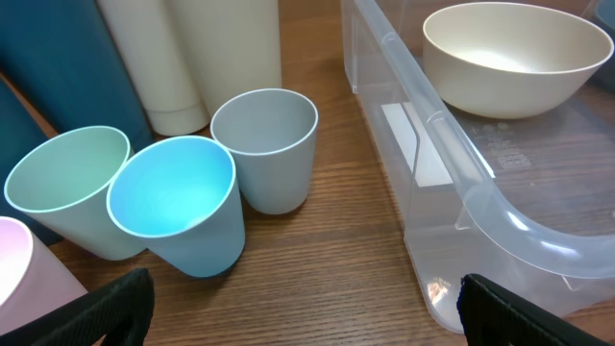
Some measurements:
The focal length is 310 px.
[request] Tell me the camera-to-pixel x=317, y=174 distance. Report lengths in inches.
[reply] 11.6 inches
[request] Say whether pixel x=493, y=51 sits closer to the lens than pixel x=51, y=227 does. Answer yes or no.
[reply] no
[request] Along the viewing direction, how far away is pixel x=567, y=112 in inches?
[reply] 13.2 inches
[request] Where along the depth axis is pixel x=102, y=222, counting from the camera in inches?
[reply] 7.7 inches
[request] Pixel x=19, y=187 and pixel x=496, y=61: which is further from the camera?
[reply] pixel x=496, y=61
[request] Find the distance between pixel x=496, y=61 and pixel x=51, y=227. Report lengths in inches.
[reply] 18.0 inches
